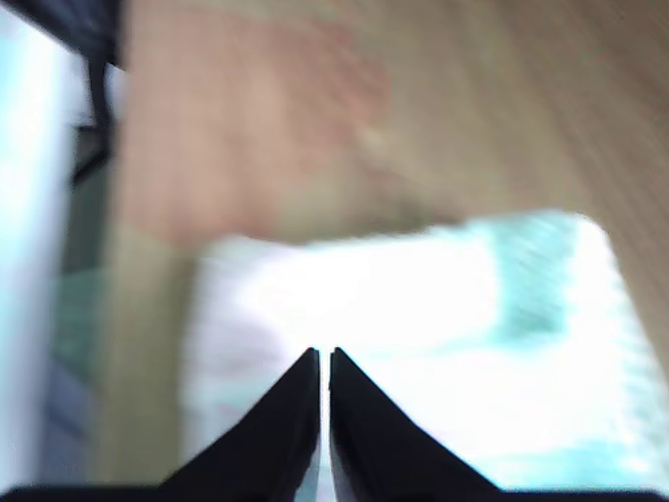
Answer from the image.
Pick the nearer of the point at (x=310, y=371) and the point at (x=357, y=27).

the point at (x=310, y=371)

Tell me the distance between the camera and the point at (x=347, y=24).

about 0.284 m

hey which is further back, the point at (x=513, y=443) or the point at (x=152, y=187)

the point at (x=152, y=187)

Work out how far the point at (x=79, y=343) is from the camera's viewpoint.

about 0.215 m

what depth is the point at (x=524, y=86) at

about 0.246 m

I'd like to know the distance between the point at (x=513, y=443) and the point at (x=347, y=24).

about 0.208 m

